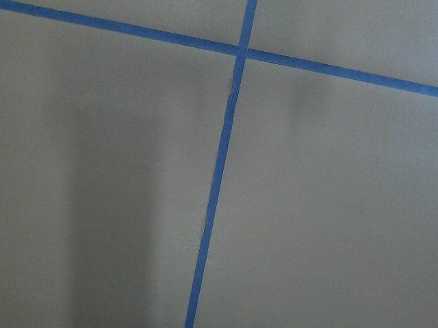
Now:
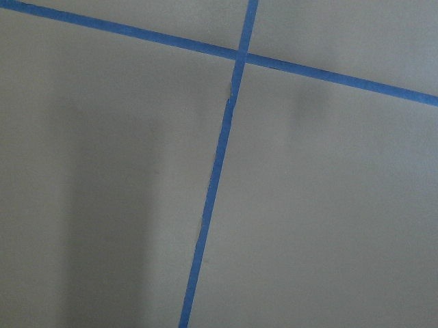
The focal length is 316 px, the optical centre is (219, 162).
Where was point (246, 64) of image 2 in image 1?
[247, 60]
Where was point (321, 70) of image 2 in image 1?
[322, 63]
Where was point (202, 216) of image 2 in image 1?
[206, 213]
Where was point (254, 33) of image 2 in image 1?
[255, 28]
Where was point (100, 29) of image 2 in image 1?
[100, 28]
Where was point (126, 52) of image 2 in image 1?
[126, 50]
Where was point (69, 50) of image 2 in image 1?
[69, 49]
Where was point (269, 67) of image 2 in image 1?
[270, 62]
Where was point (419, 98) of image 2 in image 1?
[423, 89]
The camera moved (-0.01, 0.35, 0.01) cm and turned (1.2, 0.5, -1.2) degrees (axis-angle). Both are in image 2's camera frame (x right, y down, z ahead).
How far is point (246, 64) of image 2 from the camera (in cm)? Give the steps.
In image 1: (247, 60)
Lens distortion: small
With the camera's turn undone = (247, 60) rotated by (-1.2, -0.5, 1.2) degrees = (246, 68)
Parallax in y = 68 - 64 = 4 px, too small to triangulate
Depth: about 32.9 cm
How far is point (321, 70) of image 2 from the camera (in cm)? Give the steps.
In image 1: (322, 63)
Lens distortion: small
With the camera's turn undone = (322, 63) rotated by (-1.2, -0.5, 1.2) degrees = (320, 73)
Parallax in y = 73 - 70 = 3 px, too small to triangulate
Depth: about 33.2 cm
